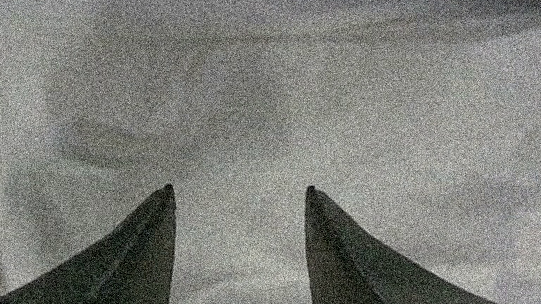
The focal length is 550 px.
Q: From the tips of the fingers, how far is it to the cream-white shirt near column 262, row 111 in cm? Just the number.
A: 3.4
